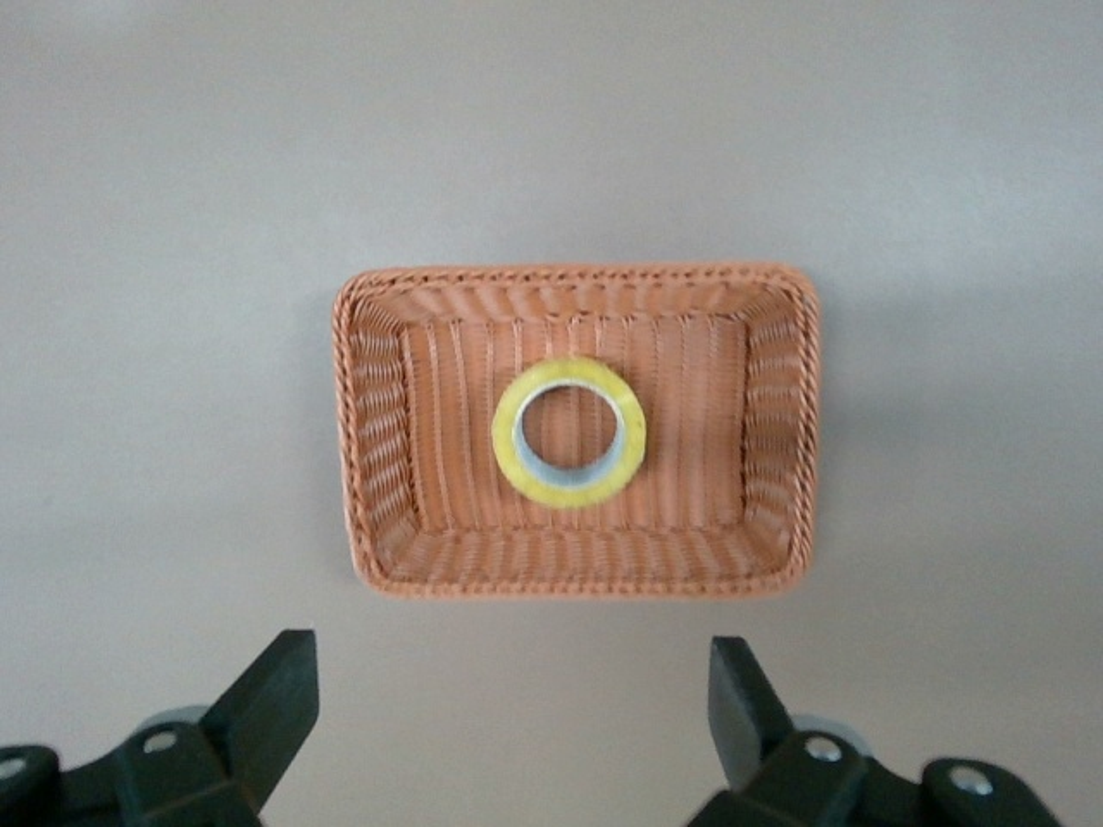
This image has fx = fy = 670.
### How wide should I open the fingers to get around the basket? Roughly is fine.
I'd estimate 24 cm.

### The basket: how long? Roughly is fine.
It comes to about 34 cm.

